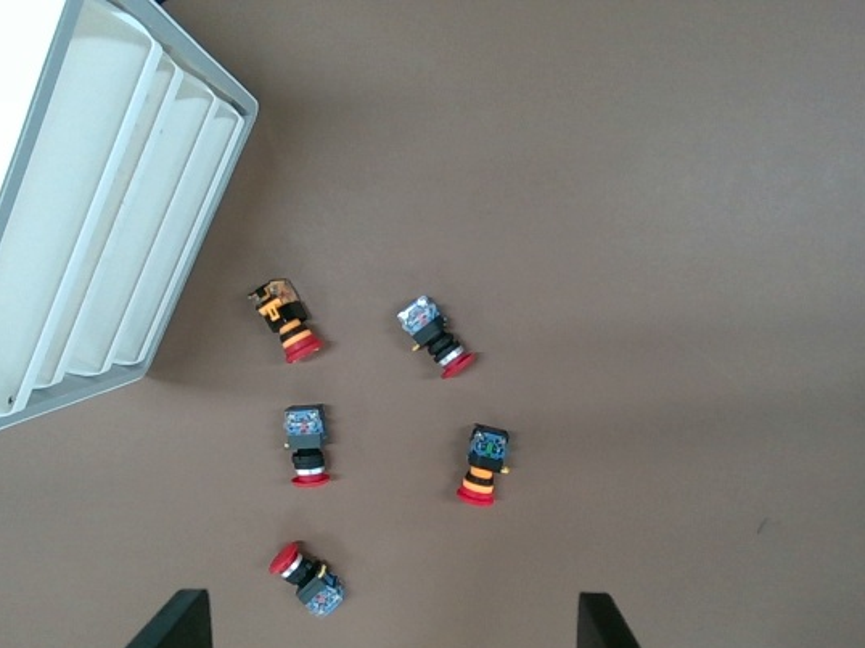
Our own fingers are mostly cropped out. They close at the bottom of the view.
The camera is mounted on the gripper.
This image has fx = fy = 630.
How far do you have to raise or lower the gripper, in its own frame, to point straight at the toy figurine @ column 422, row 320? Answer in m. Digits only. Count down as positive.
-0.092
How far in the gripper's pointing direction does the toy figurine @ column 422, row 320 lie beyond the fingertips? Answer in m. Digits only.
0.428
